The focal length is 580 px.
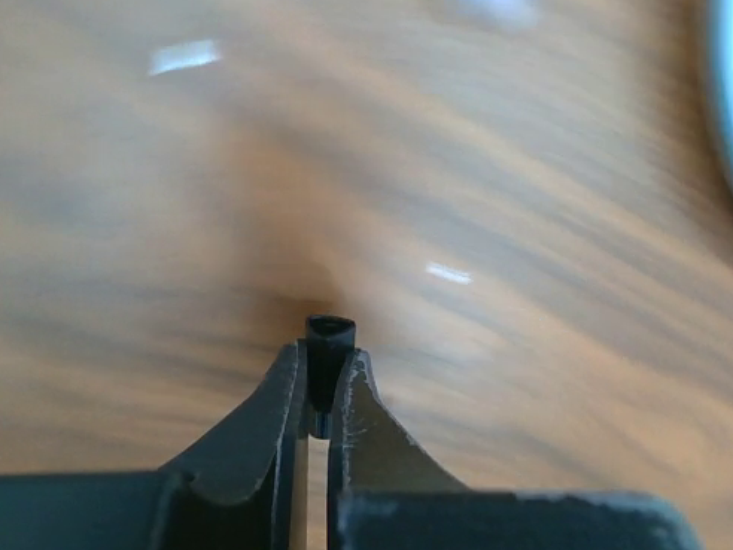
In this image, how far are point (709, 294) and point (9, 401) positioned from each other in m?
0.207

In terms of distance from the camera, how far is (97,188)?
145 millimetres

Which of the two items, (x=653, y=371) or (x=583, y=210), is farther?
(x=653, y=371)

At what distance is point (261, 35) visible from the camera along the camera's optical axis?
138 millimetres

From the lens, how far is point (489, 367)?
175mm

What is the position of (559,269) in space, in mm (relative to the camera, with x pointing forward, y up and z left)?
(167, 2, -55)

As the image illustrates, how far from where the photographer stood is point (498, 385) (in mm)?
177

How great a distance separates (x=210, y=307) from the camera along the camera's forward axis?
159mm

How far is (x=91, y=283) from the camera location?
0.153 metres

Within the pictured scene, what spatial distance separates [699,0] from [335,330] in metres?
0.125

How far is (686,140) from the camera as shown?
0.522ft

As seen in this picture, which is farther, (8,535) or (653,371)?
(653,371)

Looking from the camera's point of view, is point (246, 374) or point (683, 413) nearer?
point (246, 374)

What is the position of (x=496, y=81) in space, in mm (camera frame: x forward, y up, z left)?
(148, 50, -33)

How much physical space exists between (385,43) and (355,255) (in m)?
0.055

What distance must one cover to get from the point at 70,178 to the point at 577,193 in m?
0.134

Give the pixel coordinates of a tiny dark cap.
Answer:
(331, 334)

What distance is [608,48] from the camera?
0.487ft
